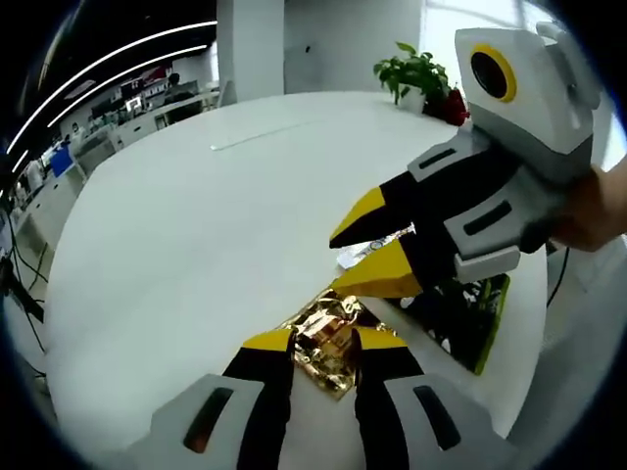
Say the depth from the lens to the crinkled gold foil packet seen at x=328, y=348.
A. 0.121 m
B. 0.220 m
A.
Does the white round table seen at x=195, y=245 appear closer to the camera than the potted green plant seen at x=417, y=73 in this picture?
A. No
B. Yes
B.
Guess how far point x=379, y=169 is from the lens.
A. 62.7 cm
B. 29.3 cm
B.
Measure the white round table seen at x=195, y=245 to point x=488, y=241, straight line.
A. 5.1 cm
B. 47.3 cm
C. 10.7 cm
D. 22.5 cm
D.
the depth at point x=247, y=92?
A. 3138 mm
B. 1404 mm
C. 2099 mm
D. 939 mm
C.
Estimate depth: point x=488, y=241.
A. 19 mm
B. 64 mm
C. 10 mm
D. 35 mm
B.
